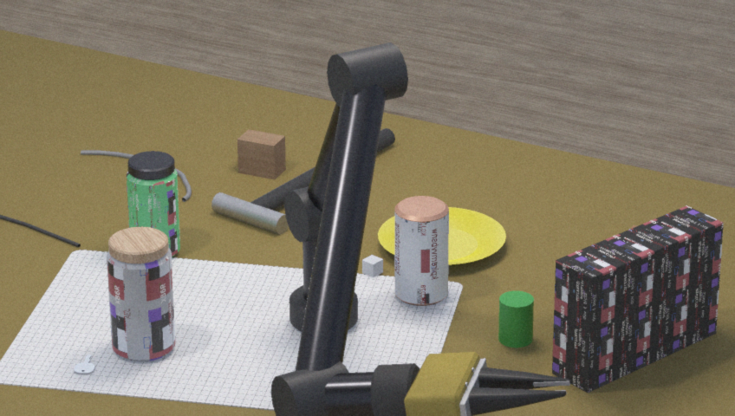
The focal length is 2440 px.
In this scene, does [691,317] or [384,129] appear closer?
[691,317]

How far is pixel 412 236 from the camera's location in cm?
294.8

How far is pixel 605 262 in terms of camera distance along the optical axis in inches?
109.17

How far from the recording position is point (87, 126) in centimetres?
348.0

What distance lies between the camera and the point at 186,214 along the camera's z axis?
3226 mm

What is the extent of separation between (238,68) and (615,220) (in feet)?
9.226

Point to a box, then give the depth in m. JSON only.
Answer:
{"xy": [636, 297], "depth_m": 2.804}

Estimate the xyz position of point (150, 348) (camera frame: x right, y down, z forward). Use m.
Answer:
(-0.255, 0.165, 2.860)

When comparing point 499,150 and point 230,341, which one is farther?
point 499,150

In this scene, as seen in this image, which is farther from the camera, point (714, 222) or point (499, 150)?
point (499, 150)

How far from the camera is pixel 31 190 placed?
329.5 centimetres

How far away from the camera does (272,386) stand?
2.542m

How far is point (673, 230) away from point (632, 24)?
336.3 cm

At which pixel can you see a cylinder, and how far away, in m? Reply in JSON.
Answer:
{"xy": [516, 319], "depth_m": 2.885}

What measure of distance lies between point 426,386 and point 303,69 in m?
3.484

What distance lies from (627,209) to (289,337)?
0.559 meters

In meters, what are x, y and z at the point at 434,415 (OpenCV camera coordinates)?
(0.067, 0.208, 2.449)

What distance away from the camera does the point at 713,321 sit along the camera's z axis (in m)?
2.918

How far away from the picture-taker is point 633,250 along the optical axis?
9.185 ft
